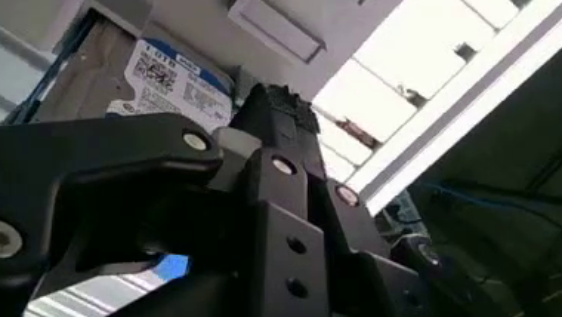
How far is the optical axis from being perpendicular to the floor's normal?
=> 57 deg
